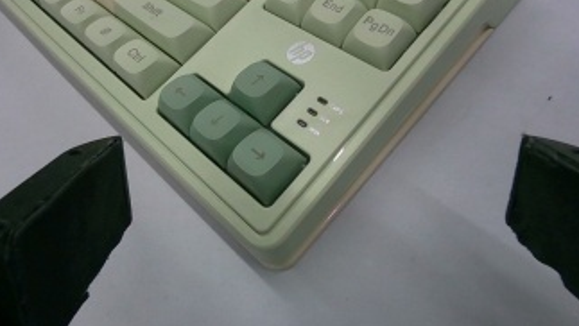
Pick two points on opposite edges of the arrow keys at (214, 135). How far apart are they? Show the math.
Actual size ~ 1.7 cm
Endpoints: (201, 149), (238, 110)
Size in the image = sqrt((238 - 201)**2 + (149 - 110)**2) = 54 px
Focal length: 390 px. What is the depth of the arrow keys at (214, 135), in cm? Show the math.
Distance from the camera = focal length * actual size / size in the image = 390 * 1.7 / 54 = 12.3 cm
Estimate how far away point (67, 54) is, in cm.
16.5
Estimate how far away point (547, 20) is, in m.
0.152
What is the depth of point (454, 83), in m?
0.146
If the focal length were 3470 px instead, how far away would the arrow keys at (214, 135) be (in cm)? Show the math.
Distance from the camera = focal length * actual size / size in the image = 3470 * 1.7 / 54 = 109.2 cm
